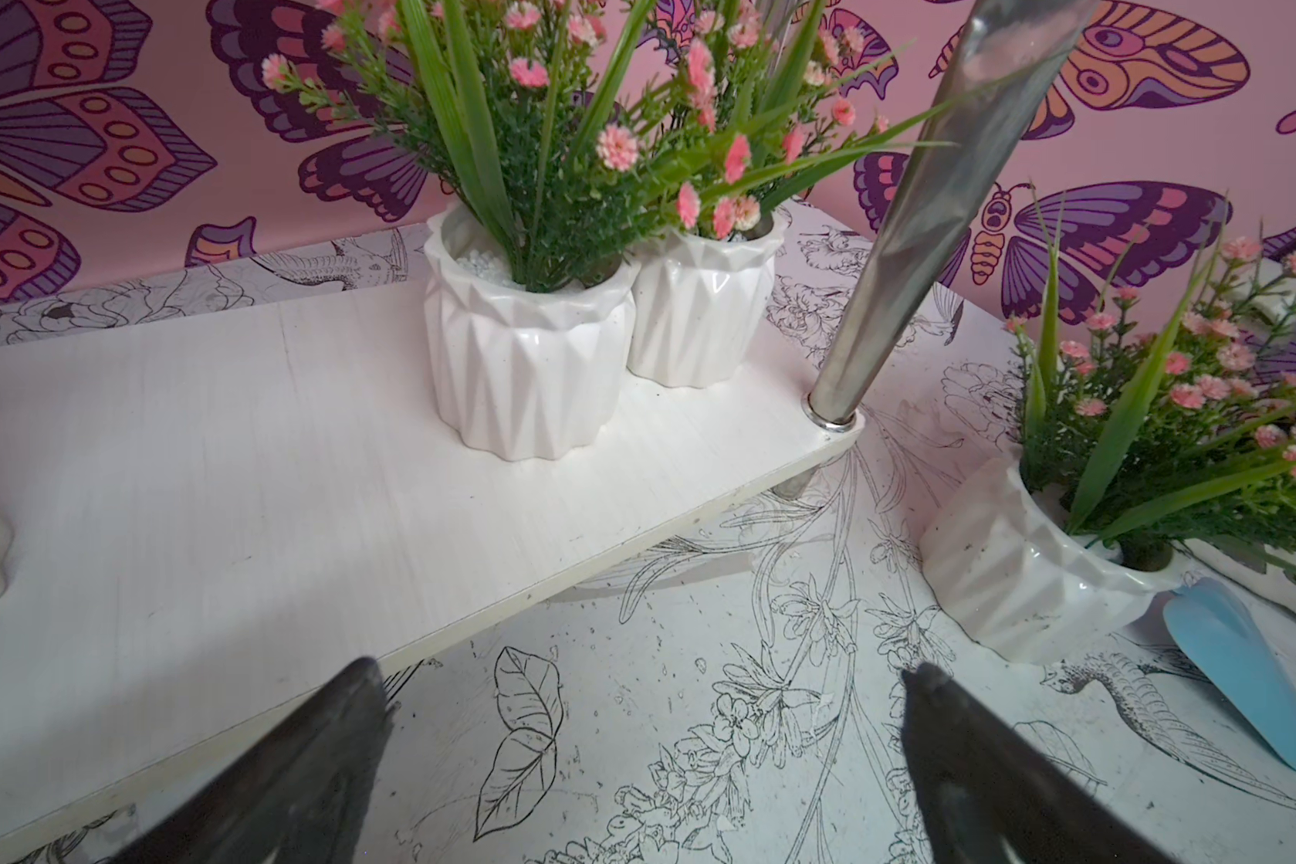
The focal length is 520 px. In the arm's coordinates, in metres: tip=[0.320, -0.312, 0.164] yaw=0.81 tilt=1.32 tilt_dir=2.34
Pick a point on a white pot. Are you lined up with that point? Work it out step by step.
White pot: pixel (1028, 590)
Going straight down, the gripper lands at: (578, 859)
Error right in the picture ~ 0.205 m
Error up in the picture ~ 0.090 m
Picture right, in the arm's axes = (cos(yaw), sin(yaw)) = (cos(0.81), sin(0.81)) = (0.689, 0.724)
Picture up, in the arm's axes = (-sin(yaw), cos(yaw)) = (-0.724, 0.689)
Move = error right * picture right + error up * picture up = 0.205 * (0.689, 0.724) + 0.090 * (-0.724, 0.689) = (0.076, 0.210) m
Goal = tip + move = (0.320, -0.312) + (0.076, 0.210) = (0.396, -0.102) m
Distance to move = sqrt(0.076**2 + 0.210**2) = 0.223 m
Lined up (within 0.02 m)? 0.223 >= 0.02, so no
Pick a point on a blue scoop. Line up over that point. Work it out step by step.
Blue scoop: pixel (1208, 622)
Going straight down, the gripper lands at: (578, 859)
Error right in the picture ~ 0.343 m
Error up in the picture ~ 0.100 m
Picture right, in the arm's axes = (cos(yaw), sin(yaw)) = (cos(0.81), sin(0.81)) = (0.689, 0.724)
Picture up, in the arm's axes = (-sin(yaw), cos(yaw)) = (-0.724, 0.689)
Move = error right * picture right + error up * picture up = 0.343 * (0.689, 0.724) + 0.100 * (-0.724, 0.689) = (0.164, 0.317) m
Goal = tip + move = (0.320, -0.312) + (0.164, 0.317) = (0.484, 0.005) m
Distance to move = sqrt(0.164**2 + 0.317**2) = 0.357 m
Lined up before moving (within 0.02 m)? 0.357 >= 0.02, so no
